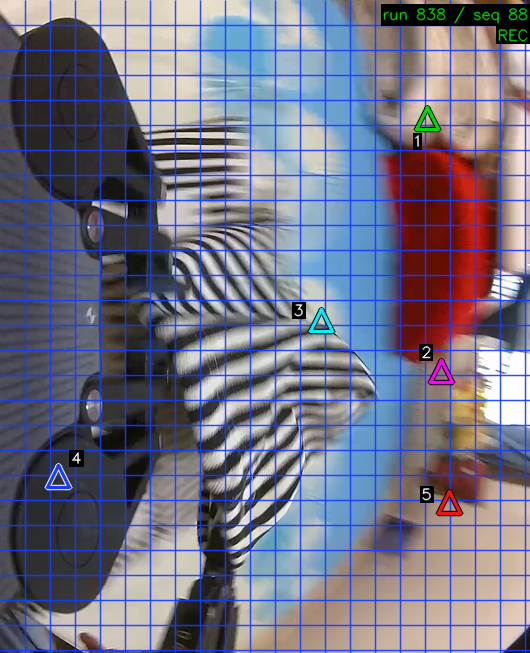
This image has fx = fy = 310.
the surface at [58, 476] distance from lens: 4.3 centimeters.
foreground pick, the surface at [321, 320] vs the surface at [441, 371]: The surface at [321, 320].
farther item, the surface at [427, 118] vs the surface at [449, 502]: The surface at [449, 502].
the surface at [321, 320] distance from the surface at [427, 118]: 59.0 centimeters.
